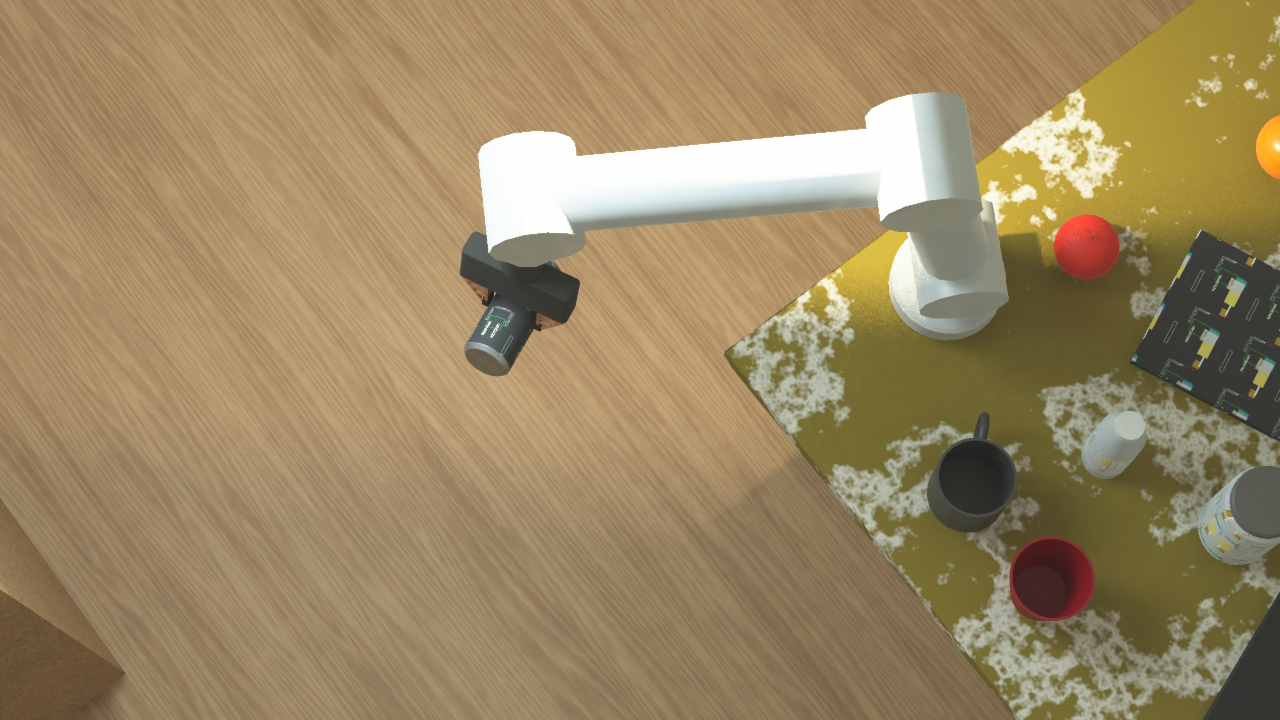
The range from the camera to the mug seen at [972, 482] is 9 ft.
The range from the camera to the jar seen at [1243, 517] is 8 ft.
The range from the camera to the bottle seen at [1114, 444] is 8 ft.
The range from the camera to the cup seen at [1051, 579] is 8 ft.
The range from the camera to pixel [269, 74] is 11 ft.
